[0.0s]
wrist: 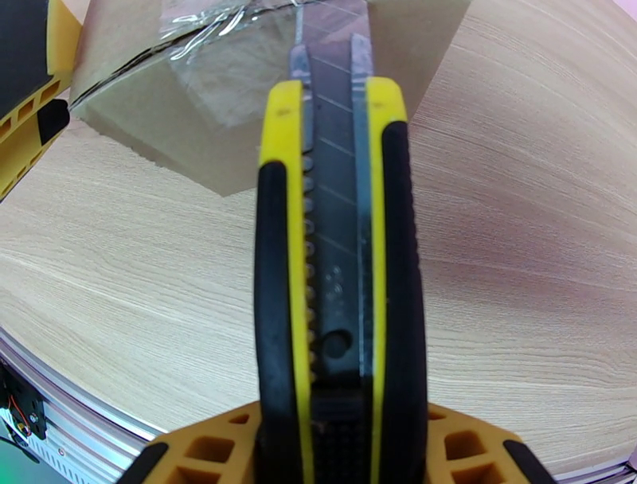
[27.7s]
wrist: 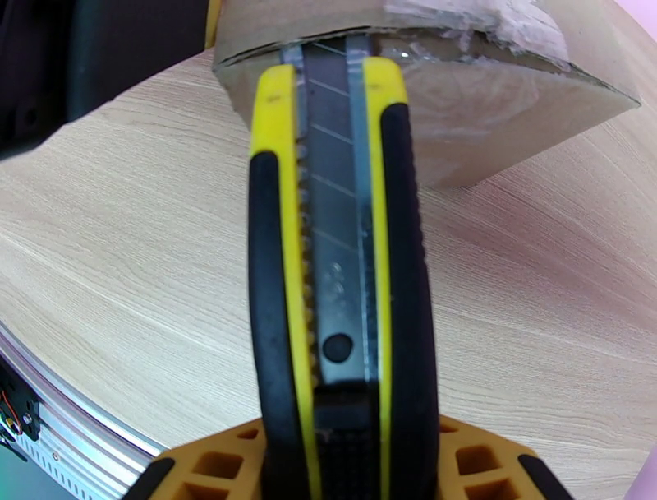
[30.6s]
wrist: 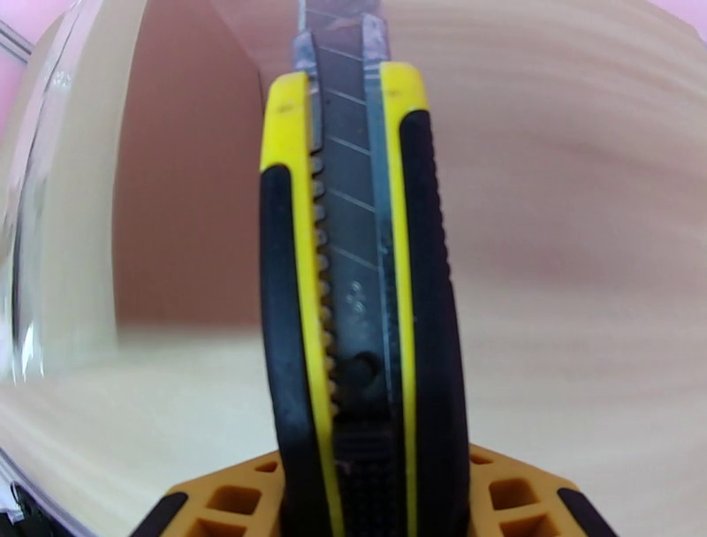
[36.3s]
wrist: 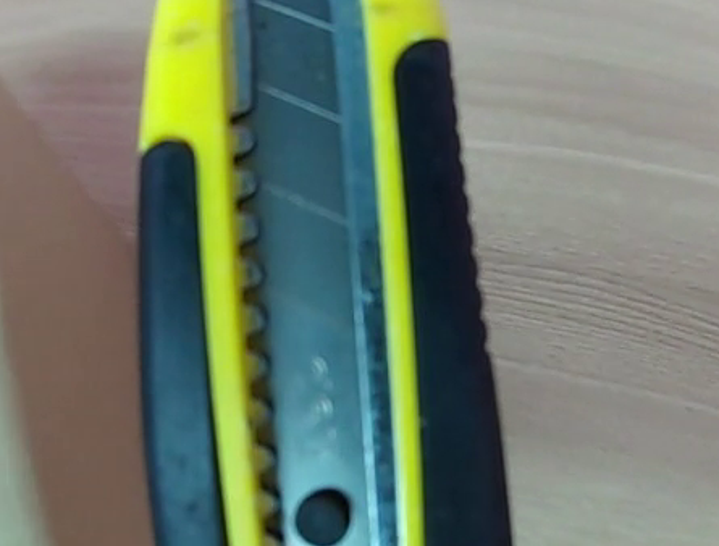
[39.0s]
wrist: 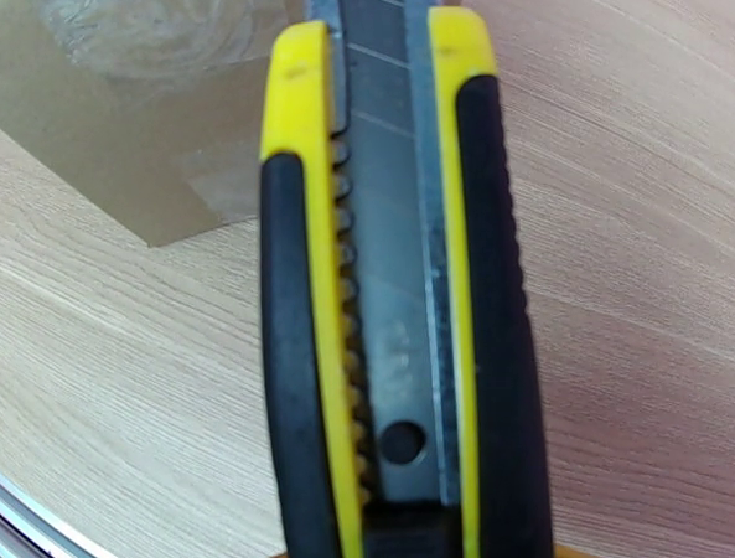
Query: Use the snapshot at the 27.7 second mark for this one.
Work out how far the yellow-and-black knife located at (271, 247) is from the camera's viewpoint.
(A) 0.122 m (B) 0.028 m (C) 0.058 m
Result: (C) 0.058 m
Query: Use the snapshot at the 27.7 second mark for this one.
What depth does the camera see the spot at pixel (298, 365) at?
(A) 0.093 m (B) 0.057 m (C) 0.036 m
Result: (B) 0.057 m
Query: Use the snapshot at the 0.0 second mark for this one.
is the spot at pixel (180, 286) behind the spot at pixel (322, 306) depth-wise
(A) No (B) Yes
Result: (B) Yes
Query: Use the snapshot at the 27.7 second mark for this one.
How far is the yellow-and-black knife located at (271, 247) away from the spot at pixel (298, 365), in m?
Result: 0.021 m
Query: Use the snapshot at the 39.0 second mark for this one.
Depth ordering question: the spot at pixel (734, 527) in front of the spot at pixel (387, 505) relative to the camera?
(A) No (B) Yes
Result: (A) No
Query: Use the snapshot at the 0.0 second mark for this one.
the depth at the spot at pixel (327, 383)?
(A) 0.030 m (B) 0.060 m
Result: (B) 0.060 m
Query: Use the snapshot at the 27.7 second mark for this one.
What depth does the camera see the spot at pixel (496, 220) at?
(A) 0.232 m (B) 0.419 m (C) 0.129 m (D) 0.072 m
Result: (A) 0.232 m
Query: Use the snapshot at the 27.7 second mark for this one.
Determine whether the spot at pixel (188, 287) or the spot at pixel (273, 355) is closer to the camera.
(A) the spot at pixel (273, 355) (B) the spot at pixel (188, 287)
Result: (A) the spot at pixel (273, 355)
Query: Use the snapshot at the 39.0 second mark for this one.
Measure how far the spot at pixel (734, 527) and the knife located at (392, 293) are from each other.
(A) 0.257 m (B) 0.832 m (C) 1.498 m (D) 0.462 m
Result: (A) 0.257 m
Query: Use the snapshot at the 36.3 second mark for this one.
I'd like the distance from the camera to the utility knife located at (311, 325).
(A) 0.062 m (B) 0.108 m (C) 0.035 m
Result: (A) 0.062 m
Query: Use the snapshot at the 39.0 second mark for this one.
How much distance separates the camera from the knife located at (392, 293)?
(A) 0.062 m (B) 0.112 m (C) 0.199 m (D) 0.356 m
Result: (A) 0.062 m
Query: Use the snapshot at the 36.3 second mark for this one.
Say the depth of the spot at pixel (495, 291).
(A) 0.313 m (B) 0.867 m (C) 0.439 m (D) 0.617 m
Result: (A) 0.313 m
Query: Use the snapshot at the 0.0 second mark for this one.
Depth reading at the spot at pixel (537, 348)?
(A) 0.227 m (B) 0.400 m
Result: (A) 0.227 m
